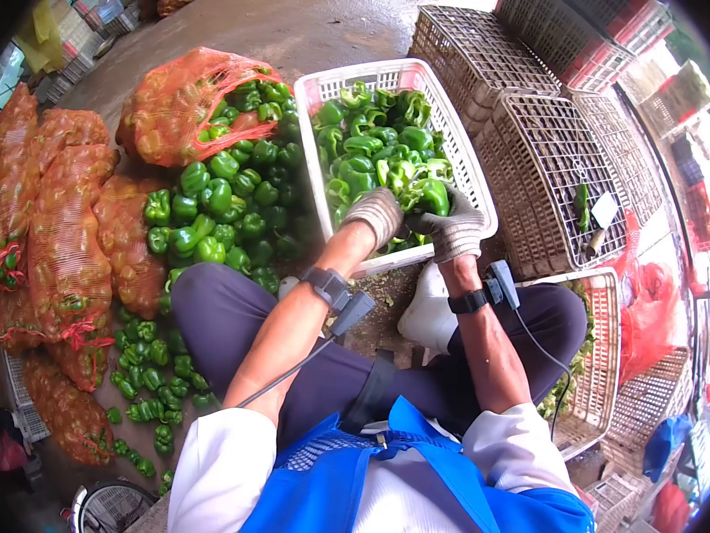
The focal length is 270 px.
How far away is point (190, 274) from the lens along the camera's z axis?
0.302 metres

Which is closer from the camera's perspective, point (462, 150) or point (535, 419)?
point (535, 419)

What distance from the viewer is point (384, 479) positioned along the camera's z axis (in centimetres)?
18.2

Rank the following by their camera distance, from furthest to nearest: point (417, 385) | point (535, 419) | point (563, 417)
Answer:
point (563, 417) > point (417, 385) > point (535, 419)

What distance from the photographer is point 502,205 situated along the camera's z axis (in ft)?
2.450

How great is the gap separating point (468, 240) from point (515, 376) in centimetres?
19.2

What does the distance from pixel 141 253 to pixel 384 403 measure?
74.2cm

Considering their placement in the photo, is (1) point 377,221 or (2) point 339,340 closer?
(1) point 377,221

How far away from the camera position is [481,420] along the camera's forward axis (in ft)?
0.949

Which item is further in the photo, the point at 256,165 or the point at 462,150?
the point at 256,165

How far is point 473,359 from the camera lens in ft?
1.086

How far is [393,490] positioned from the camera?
16.2 centimetres

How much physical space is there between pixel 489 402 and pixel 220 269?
403mm

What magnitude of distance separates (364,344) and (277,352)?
1.634 ft

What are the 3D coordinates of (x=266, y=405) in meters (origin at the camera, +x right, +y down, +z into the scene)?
(-0.097, 0.151, 0.261)

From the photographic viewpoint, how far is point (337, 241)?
1.131 feet

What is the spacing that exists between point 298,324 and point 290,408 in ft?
0.487

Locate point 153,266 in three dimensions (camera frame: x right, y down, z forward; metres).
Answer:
(-0.601, -0.005, 0.654)

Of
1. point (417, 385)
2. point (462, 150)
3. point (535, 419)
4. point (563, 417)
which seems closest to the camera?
point (535, 419)

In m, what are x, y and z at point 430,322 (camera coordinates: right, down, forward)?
(0.164, 0.120, 0.569)

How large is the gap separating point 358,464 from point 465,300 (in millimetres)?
235

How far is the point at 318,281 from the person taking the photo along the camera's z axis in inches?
12.47

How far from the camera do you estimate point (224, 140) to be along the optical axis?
59.6cm
